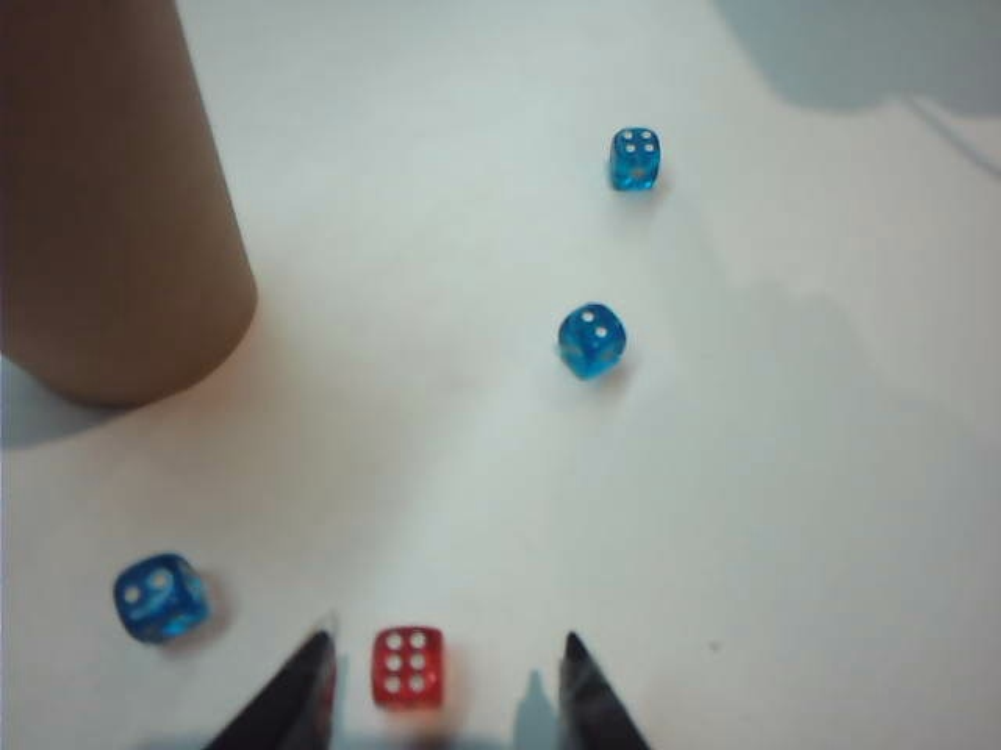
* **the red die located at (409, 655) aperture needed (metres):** 0.012
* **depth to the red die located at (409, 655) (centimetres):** 11.9
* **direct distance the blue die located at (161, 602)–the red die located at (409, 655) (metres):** 0.044
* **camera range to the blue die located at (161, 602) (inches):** 4.9
